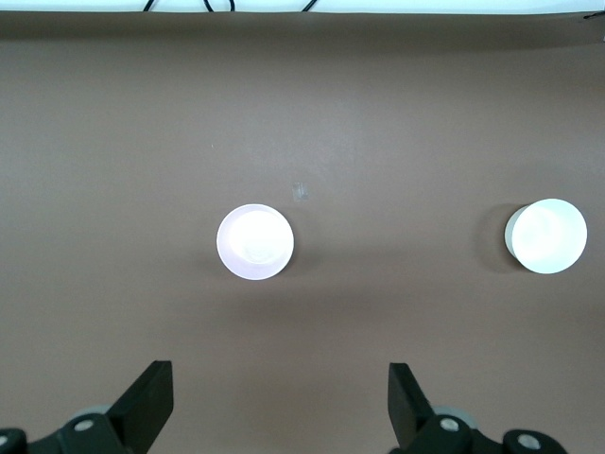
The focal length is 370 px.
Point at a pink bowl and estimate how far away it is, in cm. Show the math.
Position in the image: (255, 242)
Edges: (216, 242), (294, 242)
Apparent size = 294 - 216 = 78 px
Physical size ≈ 12.4 cm
Distance from the camera = focal length * physical size / apparent size = 370 * 12.4 / 78 = 58.8 cm
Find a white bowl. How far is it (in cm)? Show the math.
Position in the image: (546, 236)
Edges: (510, 251), (585, 222)
Apparent size = sqrt((585 - 510)^2 + (251 - 222)^2) = 80 px
Physical size ≈ 12.0 cm
Distance from the camera = focal length * physical size / apparent size = 370 * 12.0 / 80 = 55.5 cm
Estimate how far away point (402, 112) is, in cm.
58.9
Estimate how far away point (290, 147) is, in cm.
59.5
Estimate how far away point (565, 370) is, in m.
0.631
